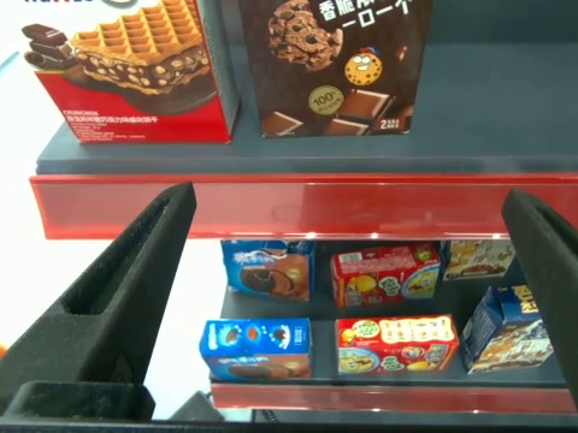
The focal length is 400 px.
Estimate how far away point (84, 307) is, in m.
0.082
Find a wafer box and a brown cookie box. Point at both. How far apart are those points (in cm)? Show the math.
Wafer box: at (127, 58), depth: about 19.7 cm
Brown cookie box: at (289, 76), depth: about 20.9 cm
Offset across the image: about 8.1 cm
Depth offset = 20.9 - 19.7 = 1.2 cm
Straight-line distance = sqrt(offset across the image^2 + depth offset^2) = sqrt(8.1^2 + 1.2^2) = 8.2 cm
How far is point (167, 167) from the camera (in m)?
0.232
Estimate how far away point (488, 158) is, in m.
0.223
